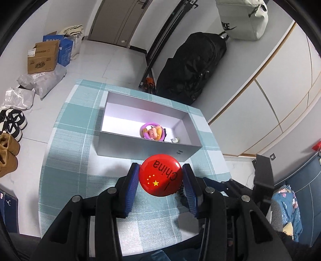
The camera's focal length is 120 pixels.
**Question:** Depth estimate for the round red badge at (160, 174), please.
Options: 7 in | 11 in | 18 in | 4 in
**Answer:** 4 in

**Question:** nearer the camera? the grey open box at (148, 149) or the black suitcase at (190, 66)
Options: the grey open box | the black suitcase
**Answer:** the grey open box

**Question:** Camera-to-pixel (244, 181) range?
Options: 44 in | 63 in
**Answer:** 44 in

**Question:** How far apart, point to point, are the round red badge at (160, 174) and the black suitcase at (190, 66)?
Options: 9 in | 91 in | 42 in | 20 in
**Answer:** 20 in

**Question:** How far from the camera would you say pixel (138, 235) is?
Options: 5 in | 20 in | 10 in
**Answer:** 5 in

